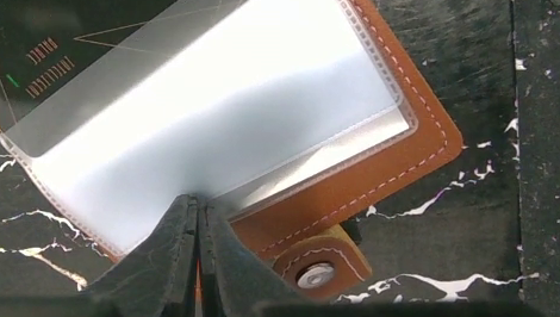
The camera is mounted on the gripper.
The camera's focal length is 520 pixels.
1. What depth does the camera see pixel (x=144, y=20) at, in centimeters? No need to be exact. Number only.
12
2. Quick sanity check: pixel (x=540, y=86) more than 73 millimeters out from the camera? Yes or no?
yes
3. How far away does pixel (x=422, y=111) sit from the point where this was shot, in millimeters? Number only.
136
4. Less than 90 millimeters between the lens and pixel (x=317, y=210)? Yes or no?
no
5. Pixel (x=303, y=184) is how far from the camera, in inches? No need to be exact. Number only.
6
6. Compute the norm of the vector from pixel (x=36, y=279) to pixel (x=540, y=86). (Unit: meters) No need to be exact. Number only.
0.16
